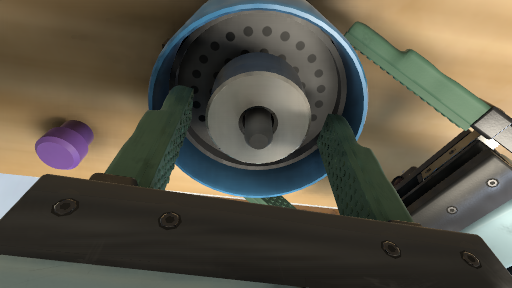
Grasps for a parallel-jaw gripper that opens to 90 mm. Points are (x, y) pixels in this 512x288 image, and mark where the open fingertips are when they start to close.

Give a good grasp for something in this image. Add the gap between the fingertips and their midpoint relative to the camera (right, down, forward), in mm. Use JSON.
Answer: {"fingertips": [[43, 114], [103, 155]], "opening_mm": 54, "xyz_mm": [-151, -6, 231]}

